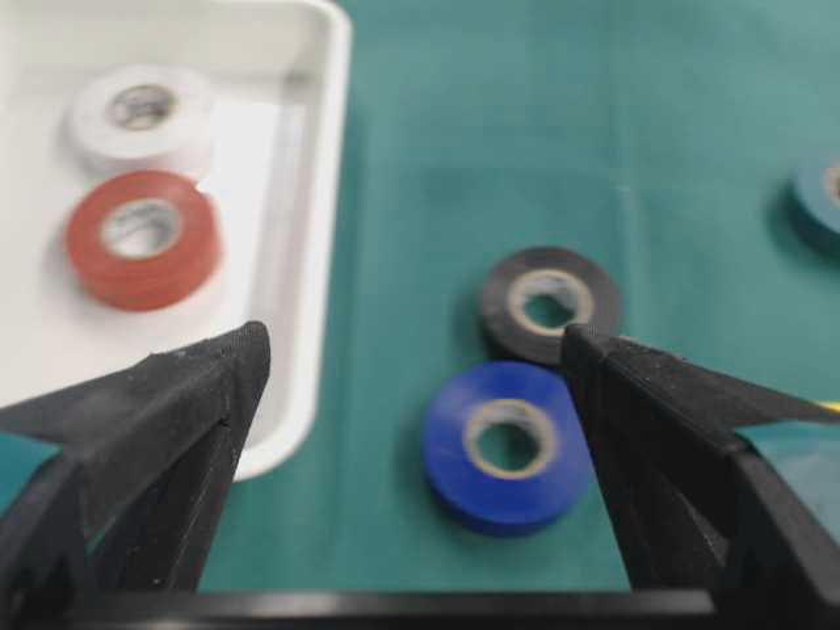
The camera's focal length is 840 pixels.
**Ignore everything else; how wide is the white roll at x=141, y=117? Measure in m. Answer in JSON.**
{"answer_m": 0.078}

